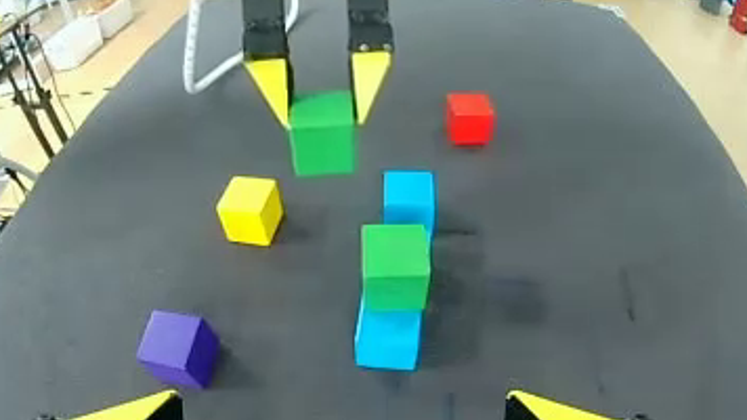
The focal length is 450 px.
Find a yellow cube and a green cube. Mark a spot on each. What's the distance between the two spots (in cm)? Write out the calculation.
Yellow cube: pixel (250, 211), depth ≈ 26.0 cm
Green cube: pixel (395, 248), depth ≈ 19.7 cm
Difference in the image plane ≈ 8.4 cm
Depth difference = 26.0 − 19.7 = 6.3 cm
Distance = √(difference in the image plane² + depth difference²) = √(8.4² + 6.3²) = 10.5 cm
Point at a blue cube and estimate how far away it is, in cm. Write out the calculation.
Location: (410, 190)
Opposite edges: (385, 201), (436, 204)
Apparent span = √((436 − 385)² + (204 − 201)²) = 51 px
True span ≈ 3.0 cm
Depth = focal length × true span / apparent span = 450 × 3.0 / 51 = 26.5 cm
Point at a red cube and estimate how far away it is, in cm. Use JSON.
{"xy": [468, 116], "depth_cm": 31.9}
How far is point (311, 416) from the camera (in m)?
0.208
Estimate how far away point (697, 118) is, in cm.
36.3
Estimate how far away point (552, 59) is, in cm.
43.0
